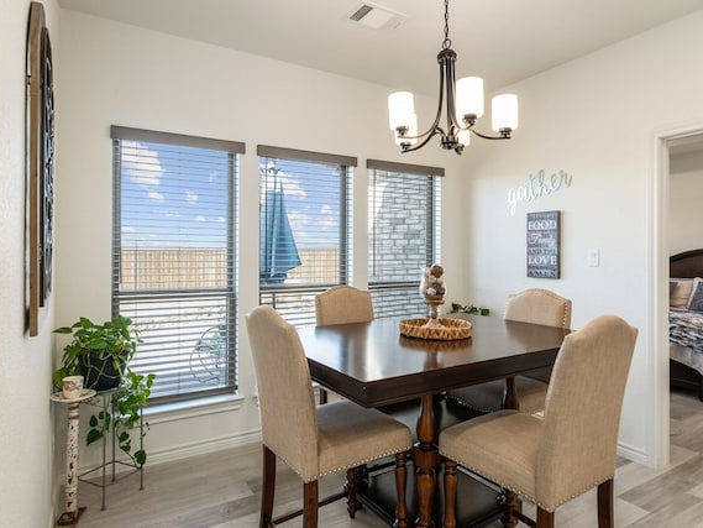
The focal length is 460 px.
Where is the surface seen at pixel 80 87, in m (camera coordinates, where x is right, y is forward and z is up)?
(-1.56, 2.72, 1.02)

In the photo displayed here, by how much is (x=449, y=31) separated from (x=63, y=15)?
7.38 ft

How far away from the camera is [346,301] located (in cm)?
297

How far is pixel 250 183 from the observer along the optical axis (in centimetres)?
322

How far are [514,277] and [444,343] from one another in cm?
194

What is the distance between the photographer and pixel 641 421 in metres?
2.87

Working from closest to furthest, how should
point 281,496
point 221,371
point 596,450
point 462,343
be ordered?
point 596,450, point 462,343, point 281,496, point 221,371

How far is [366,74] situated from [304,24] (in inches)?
33.7

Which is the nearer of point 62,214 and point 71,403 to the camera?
point 71,403

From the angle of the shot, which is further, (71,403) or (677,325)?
(677,325)

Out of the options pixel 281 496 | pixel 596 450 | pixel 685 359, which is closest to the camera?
pixel 596 450

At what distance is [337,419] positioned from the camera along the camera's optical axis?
2013 mm

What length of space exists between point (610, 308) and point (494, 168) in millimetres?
1512

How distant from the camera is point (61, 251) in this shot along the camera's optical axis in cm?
267

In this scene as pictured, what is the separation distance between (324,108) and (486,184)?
1561 mm

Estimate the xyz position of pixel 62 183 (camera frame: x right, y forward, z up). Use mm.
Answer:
(-1639, 2670, 456)

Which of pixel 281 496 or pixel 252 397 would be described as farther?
pixel 252 397

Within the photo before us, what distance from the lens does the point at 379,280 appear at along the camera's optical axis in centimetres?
384

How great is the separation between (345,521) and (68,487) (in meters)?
1.34

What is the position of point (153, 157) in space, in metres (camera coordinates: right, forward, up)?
(-1.25, 2.95, 0.67)

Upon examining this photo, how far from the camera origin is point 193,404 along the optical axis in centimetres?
301

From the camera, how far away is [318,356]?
1884mm

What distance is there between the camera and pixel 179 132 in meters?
2.98
